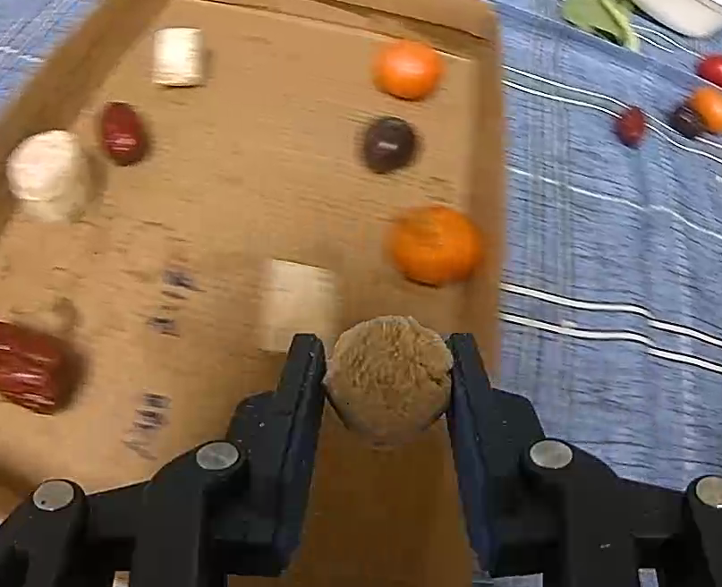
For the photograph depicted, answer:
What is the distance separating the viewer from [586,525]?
0.215 feet

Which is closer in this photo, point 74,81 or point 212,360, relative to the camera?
point 212,360

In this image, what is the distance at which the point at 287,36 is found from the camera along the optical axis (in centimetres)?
28.8

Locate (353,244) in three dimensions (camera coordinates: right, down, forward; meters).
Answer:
(-0.003, -0.020, 0.226)

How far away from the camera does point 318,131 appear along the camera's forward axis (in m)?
0.254

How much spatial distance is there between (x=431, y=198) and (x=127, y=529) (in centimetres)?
20.0

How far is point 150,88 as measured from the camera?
0.254 meters

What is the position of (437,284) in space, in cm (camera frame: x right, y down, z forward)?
(3.1, -0.4, 22.1)

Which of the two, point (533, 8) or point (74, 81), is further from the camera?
point (533, 8)

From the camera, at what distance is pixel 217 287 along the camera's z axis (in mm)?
206

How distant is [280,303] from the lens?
17.6 centimetres

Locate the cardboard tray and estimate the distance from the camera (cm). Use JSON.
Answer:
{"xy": [477, 158], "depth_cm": 24.6}

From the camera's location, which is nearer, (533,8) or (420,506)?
(420,506)

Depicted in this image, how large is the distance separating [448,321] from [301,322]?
65 mm

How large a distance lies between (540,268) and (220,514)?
19.5 cm

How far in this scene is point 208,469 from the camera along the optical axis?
0.080 meters

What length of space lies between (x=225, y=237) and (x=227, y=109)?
76 millimetres

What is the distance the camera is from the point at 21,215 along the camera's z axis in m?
0.207
